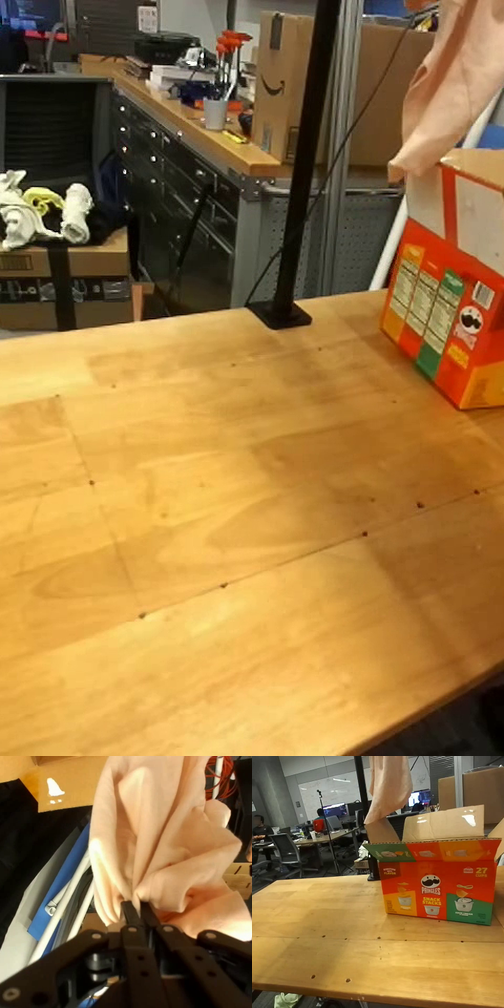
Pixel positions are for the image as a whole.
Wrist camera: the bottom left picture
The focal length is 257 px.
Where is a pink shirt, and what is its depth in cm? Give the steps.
Position in the image: (161, 833)
Opposite edges: (89, 848), (240, 848)
Size in pixels = 240 - 89 = 151 px
True size ≈ 9.7 cm
Distance from the camera = focal length · true size / size in pixels = 257 · 9.7 / 151 = 16.5 cm
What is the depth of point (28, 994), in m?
0.085
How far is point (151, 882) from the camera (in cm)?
16.3
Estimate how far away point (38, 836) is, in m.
0.989
